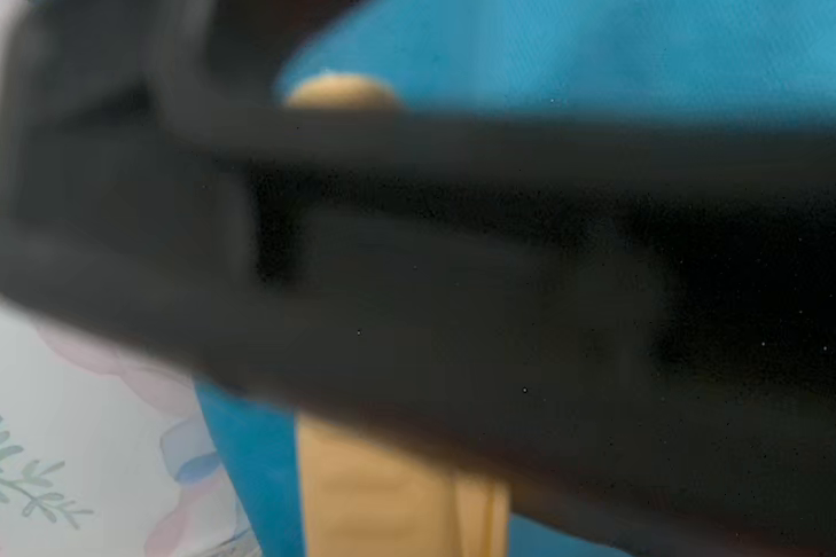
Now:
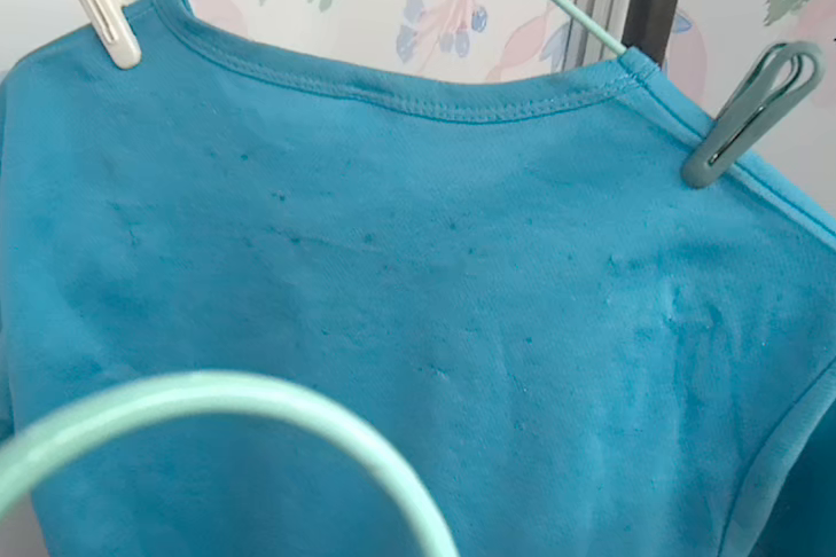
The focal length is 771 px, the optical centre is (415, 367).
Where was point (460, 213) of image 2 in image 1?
out of view
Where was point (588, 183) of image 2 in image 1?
out of view
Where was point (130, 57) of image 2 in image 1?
out of view
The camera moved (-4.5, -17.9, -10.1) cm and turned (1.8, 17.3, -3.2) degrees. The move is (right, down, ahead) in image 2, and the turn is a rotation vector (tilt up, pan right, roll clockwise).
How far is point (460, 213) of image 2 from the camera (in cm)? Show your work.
Same point in image 1: out of view, so can't triangulate
Depth by eye ≈ 32.4 cm
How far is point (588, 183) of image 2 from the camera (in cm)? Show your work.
Same point in image 1: out of view, so can't triangulate
Depth by eye ≈ 30.9 cm
